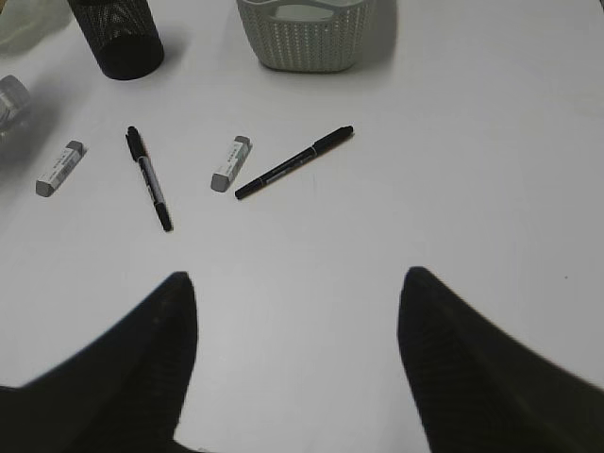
What's the z-distance of the basket near (308, 33) from the camera? Use mm. Return JSON.
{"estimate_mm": 471}
How far away from the viewer does the pen holder near (115, 33) sit? Use mm. Return JSON.
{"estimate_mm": 502}
Between the spot at pixel (192, 323) and the spot at pixel (120, 104), how much farther out is the latter? Use mm. Return JSON.
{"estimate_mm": 399}
